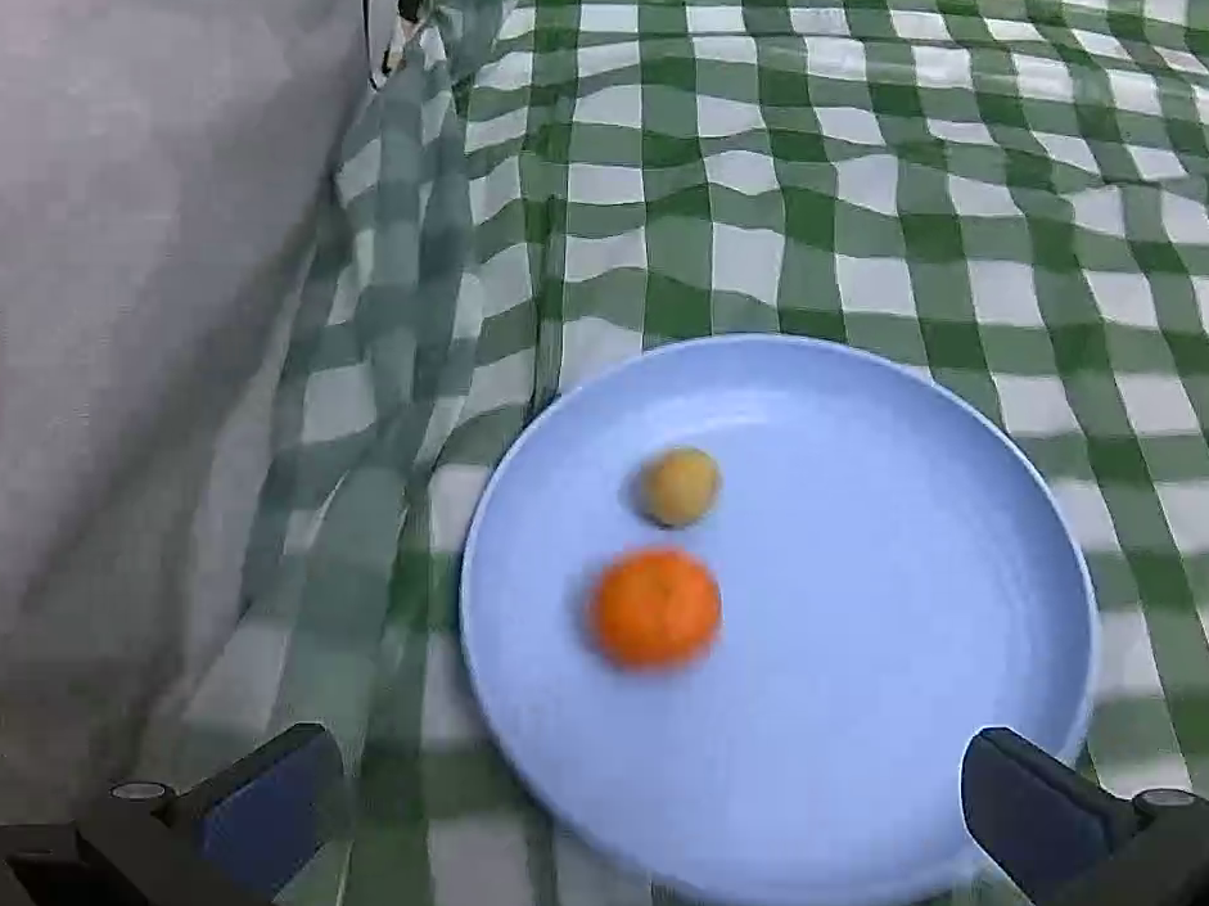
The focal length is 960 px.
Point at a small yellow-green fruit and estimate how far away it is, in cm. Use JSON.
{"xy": [680, 486], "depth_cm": 30.1}
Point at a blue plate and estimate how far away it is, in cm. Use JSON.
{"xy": [943, 676], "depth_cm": 28.4}
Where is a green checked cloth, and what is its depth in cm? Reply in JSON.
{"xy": [943, 98], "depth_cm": 45.5}
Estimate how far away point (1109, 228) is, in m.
0.41
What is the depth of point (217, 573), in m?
0.28
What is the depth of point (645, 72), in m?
0.45
